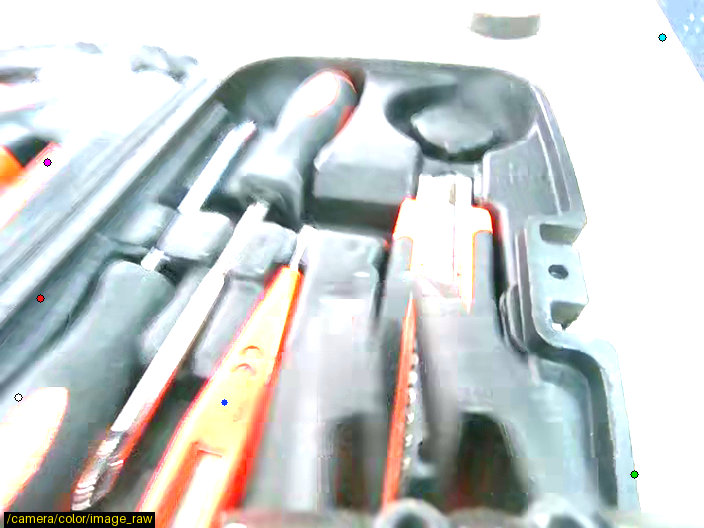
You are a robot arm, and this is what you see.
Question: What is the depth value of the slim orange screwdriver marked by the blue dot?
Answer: 0.100 metres

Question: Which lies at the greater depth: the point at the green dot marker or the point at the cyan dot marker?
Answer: the point at the cyan dot marker

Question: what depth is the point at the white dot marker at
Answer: 0.099 metres

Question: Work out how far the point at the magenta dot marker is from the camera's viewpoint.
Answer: 0.155 metres

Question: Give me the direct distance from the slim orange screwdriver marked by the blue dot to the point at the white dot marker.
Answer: 0.048 metres

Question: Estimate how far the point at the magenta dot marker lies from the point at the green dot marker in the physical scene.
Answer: 0.195 metres

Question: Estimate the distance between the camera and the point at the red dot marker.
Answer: 0.115 metres

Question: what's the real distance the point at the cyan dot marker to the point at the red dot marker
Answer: 0.348 metres

